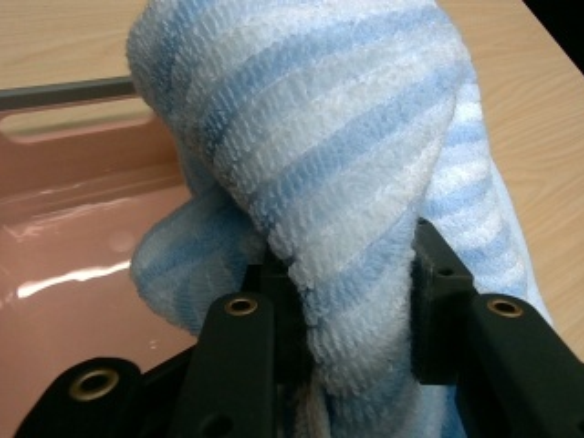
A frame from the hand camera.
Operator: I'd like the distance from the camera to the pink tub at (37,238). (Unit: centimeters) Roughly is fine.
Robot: Depth: 27 cm.
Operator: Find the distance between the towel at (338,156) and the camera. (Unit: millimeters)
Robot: Roughly 80 mm from the viewpoint.
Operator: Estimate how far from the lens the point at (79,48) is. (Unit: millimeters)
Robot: The camera is 345 mm from the point at (79,48).
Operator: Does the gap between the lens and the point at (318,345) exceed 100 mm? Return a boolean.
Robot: False
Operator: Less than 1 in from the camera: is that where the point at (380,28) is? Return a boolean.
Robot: False
